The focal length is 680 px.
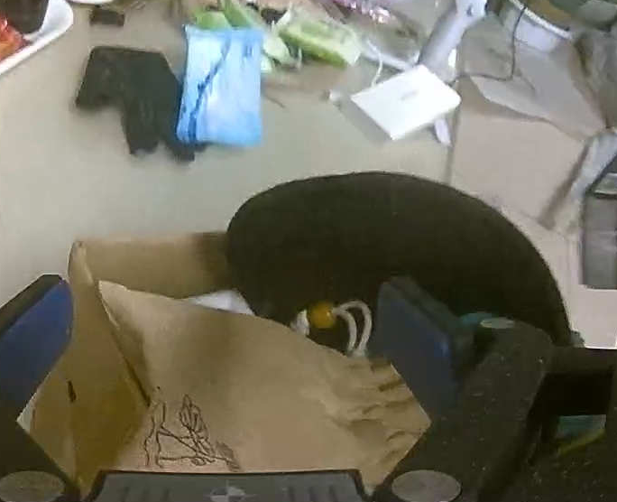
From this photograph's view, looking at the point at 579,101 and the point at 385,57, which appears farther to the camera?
the point at 579,101

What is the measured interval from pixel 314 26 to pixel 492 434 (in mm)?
785

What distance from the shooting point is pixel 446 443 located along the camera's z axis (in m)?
0.07

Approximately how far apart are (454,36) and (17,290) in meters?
0.64

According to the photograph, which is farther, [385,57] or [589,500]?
[385,57]

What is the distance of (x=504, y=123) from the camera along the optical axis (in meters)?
1.52

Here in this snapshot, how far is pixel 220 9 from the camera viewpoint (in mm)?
763

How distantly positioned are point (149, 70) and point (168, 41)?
0.338ft

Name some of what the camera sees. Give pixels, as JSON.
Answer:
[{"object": "paper bag", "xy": [233, 401]}]

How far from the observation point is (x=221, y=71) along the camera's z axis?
60.1 cm

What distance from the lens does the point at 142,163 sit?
552 mm

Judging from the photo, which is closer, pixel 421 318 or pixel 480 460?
pixel 480 460

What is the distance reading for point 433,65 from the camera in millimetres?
850

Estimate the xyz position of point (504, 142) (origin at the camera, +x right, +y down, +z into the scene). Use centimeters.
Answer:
(47.8, -24.8, 155.2)

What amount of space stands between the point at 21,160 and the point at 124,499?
0.48m

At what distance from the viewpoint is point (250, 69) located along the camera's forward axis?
2.001ft

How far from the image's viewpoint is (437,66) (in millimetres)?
850

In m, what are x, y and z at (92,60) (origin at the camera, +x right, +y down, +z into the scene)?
(-0.200, -0.174, 0.578)
